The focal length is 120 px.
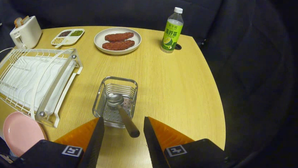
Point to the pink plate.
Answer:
[22, 132]

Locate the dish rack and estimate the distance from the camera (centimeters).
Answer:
[32, 81], 25.3 centimeters

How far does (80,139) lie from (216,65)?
0.943 metres

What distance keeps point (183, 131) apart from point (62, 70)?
37.5cm

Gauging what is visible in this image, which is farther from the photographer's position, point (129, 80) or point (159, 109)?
point (159, 109)

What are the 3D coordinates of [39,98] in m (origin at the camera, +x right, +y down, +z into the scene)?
(-0.321, 0.062, 0.233)

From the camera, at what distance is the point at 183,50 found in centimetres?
50.6

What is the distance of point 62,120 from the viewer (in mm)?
233

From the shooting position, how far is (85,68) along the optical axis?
13.76 inches

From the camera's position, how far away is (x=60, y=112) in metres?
0.244

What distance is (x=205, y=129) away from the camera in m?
0.296

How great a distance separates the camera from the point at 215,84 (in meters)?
0.413

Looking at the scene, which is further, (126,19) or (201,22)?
(201,22)

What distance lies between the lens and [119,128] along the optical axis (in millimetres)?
262

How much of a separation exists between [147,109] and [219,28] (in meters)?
0.821

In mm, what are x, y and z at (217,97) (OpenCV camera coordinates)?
(255, 62, 373)

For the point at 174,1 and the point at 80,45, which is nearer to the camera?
the point at 80,45

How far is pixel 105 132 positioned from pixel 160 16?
0.722m

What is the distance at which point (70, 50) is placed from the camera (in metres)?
0.279
